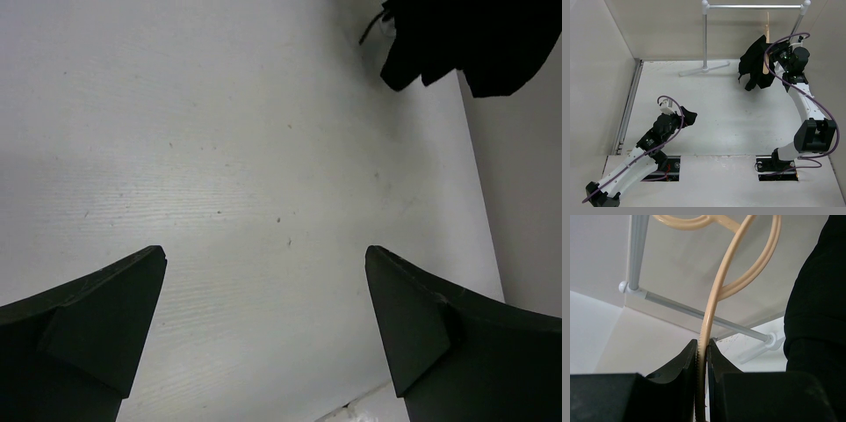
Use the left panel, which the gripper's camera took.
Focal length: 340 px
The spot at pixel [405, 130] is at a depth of fifty-six centimetres.
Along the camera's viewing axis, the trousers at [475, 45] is forty-one centimetres out.
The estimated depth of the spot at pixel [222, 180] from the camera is thirty-three centimetres.
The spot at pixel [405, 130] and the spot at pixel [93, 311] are fifty-six centimetres apart.
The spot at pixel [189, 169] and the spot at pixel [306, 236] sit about fifteen centimetres from each other.
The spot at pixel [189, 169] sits thirty-one centimetres from the camera.
